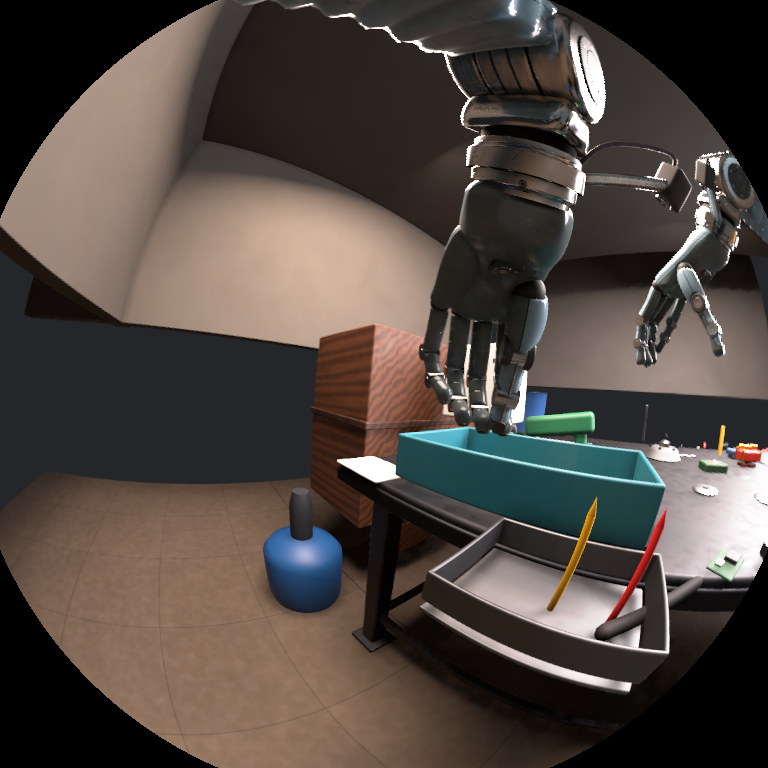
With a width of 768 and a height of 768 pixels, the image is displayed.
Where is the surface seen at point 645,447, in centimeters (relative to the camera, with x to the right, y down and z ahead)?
(148.2, 36.0, 84.0)

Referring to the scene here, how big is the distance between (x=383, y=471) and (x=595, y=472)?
543 mm

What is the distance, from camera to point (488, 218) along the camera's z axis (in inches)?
3.85

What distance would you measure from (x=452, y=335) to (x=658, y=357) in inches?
155.77

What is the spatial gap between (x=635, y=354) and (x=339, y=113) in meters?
4.078

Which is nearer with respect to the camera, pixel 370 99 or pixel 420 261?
pixel 370 99

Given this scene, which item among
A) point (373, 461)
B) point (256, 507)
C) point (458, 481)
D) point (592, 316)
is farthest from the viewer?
point (592, 316)

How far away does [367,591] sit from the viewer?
25.82 inches

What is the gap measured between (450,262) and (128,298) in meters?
1.609

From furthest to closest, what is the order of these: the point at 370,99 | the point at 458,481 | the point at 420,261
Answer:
the point at 420,261 > the point at 370,99 > the point at 458,481

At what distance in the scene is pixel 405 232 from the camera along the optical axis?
6.760ft

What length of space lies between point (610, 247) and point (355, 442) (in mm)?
2982

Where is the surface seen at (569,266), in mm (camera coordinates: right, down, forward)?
(2920, -1850, 2911)

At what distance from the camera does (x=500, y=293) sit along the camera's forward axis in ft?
0.520

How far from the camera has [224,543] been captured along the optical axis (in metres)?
1.098

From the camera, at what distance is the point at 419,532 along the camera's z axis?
120.1cm

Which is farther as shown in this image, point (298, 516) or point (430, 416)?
point (430, 416)

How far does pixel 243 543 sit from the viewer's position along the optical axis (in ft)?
3.810

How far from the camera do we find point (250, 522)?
141.8 cm

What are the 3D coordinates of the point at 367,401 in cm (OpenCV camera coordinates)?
(-6.2, 6.6, 95.0)

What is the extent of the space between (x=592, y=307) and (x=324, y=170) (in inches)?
147.99

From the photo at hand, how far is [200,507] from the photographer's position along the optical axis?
1.396 metres

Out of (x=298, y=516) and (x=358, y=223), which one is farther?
(x=358, y=223)
